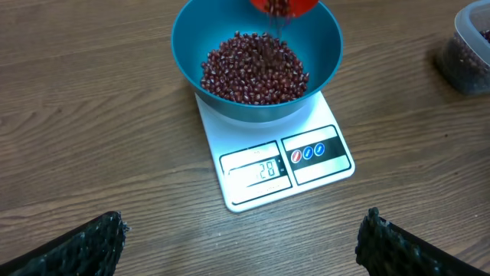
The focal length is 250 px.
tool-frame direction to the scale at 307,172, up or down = down
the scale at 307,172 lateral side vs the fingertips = right
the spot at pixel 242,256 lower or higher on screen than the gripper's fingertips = lower
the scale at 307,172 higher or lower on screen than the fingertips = higher
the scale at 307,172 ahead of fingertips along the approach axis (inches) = 6.3
